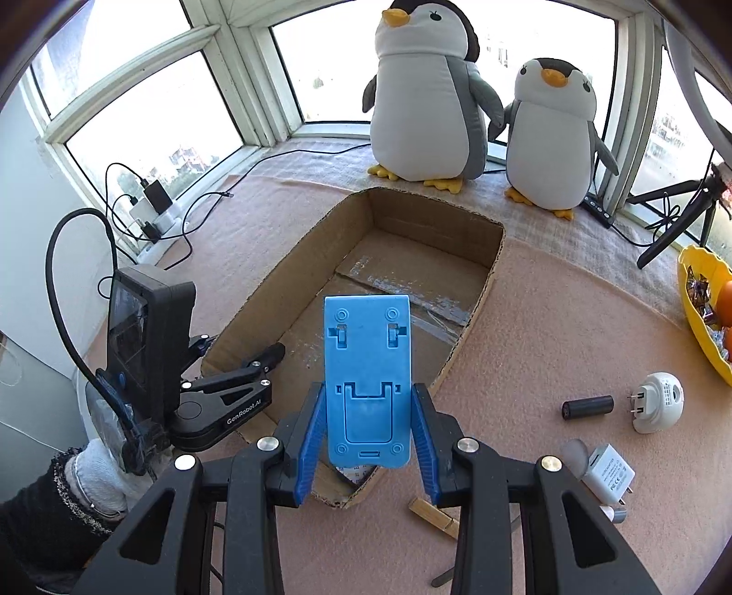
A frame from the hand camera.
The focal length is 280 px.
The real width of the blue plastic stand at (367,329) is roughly 3.5 centimetres.
